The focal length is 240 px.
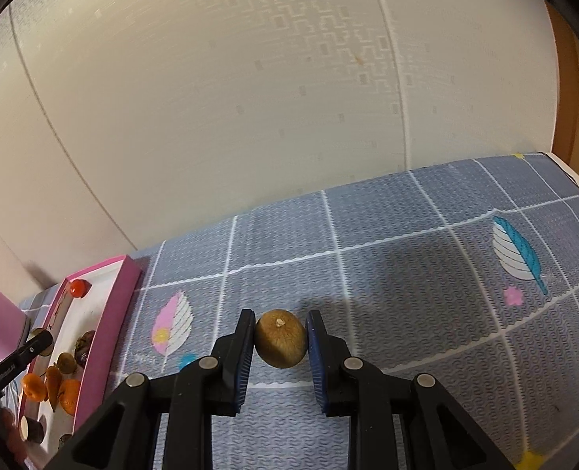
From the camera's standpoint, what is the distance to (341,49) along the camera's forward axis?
0.576ft

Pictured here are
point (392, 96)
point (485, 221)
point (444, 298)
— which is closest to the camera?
point (444, 298)

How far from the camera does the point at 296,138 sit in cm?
23.5

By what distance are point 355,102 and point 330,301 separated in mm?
189

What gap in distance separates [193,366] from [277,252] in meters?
0.152

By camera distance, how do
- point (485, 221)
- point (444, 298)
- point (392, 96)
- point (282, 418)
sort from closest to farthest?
point (282, 418) < point (444, 298) < point (485, 221) < point (392, 96)

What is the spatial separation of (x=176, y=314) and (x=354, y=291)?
0.509 feet

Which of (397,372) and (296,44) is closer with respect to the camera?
(397,372)

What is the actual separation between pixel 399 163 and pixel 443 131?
7.4cm

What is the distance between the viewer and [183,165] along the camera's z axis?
9.48 inches

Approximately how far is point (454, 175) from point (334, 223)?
0.516ft

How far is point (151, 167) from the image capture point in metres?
0.237

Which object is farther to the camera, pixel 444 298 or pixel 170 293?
pixel 170 293

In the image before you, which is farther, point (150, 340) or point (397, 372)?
point (150, 340)

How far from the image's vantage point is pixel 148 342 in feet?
0.588

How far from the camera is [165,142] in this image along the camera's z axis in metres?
0.220

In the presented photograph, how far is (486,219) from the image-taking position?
17.2 centimetres

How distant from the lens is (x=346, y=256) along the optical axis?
19.2 centimetres

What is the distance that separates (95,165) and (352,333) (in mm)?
326

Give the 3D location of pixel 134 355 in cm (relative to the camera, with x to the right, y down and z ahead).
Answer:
(-14.3, 11.0, 17.1)

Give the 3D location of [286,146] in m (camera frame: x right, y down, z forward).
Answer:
(-0.003, -0.092, 0.240)

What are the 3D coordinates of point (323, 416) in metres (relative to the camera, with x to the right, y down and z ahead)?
(0.021, 0.103, 0.109)

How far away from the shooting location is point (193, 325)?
182mm
